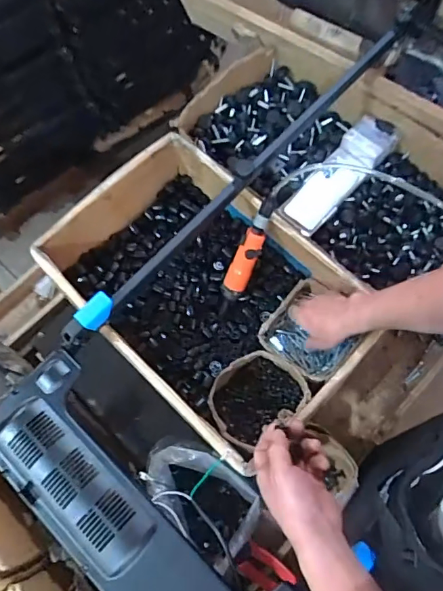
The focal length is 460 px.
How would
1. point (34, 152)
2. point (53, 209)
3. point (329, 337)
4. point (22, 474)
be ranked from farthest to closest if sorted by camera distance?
point (53, 209) → point (34, 152) → point (329, 337) → point (22, 474)

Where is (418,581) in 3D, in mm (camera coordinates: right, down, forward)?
(194, 280, 455)

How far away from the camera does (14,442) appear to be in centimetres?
61.4

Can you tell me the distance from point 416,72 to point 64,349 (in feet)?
2.564

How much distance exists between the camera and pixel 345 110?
37.30 inches

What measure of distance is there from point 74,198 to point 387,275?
4.410 feet

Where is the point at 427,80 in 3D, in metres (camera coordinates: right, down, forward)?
(0.375, -0.391, 0.842)

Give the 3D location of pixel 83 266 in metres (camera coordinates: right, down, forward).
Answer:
(-0.264, -0.056, 0.886)

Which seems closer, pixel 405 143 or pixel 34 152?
pixel 405 143

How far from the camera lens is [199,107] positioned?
949 millimetres

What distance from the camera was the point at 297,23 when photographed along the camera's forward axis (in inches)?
37.30

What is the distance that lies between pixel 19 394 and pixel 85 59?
1.257 m

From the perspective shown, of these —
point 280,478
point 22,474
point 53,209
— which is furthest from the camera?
point 53,209

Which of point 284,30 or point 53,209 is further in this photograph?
point 53,209

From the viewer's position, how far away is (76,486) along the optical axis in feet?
1.971

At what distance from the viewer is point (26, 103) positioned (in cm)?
151.3

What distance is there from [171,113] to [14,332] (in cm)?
116.1

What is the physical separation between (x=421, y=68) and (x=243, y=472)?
2.537 feet

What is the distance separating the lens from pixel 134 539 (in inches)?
23.10

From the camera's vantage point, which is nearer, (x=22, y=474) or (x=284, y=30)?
(x=22, y=474)

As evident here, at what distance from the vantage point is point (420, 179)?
0.916 meters

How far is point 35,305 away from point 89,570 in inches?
21.77

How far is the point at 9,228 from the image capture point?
1.723m
